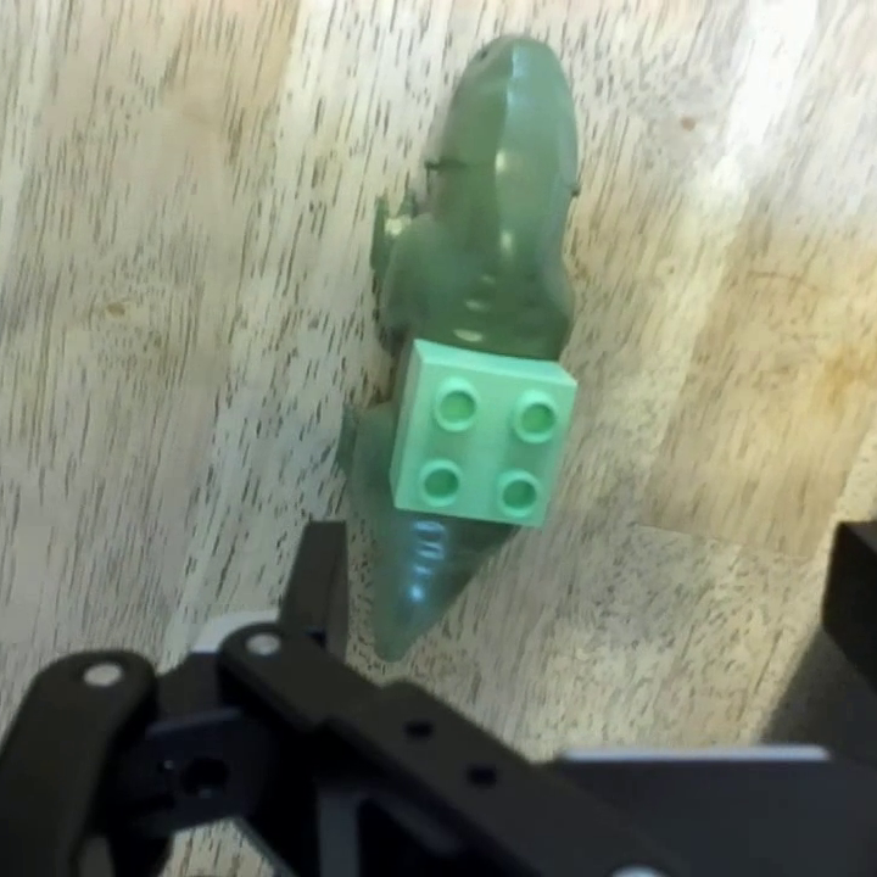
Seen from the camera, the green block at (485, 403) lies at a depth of 0.18 m.
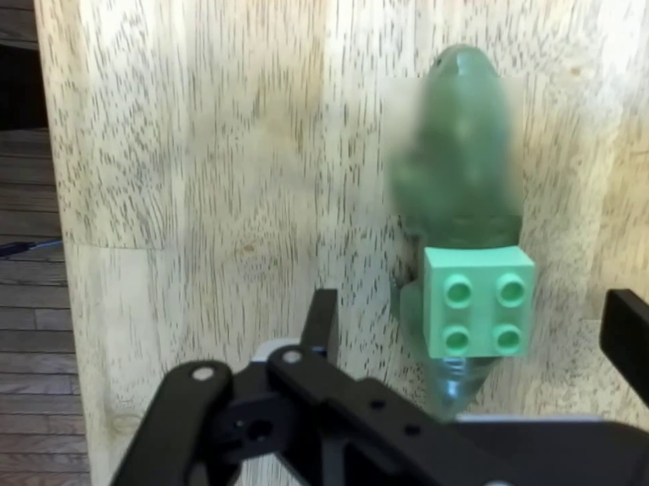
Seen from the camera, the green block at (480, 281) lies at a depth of 0.15 m.
